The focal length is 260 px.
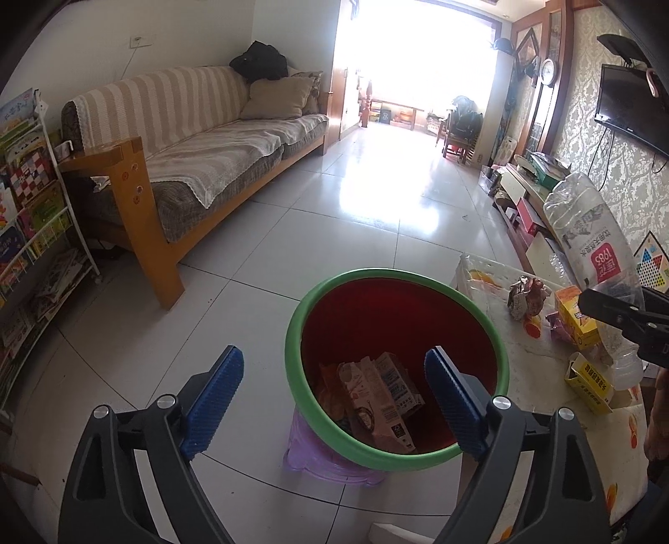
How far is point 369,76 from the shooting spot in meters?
2.912

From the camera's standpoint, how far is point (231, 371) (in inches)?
3.86

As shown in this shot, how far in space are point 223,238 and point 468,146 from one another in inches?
117.09

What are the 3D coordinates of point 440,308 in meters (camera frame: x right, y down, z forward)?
(0.144, 0.036, 0.329)

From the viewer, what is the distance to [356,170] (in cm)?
188.4

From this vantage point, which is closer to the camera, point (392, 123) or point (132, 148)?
point (132, 148)

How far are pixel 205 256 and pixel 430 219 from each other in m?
1.238

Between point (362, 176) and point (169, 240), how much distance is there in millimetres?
1481

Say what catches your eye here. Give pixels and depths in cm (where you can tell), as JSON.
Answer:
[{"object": "striped sofa", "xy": [200, 138], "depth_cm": 109.7}, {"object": "purple stool", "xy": [317, 456], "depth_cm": 37.2}, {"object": "low TV bench", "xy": [527, 193], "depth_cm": 122.4}, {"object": "book rack", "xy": [29, 201]}]

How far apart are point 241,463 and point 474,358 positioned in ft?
1.900

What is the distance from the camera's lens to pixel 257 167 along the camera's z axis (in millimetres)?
1054

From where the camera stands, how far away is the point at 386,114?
390.9 centimetres

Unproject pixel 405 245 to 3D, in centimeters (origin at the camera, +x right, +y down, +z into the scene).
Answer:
(34.4, -18.0, 121.3)

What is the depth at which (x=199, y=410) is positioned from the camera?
69 millimetres

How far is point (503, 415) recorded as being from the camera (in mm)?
60

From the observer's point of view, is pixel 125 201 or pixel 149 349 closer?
pixel 125 201

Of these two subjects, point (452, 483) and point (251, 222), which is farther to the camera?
point (251, 222)

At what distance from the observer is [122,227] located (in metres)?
0.685
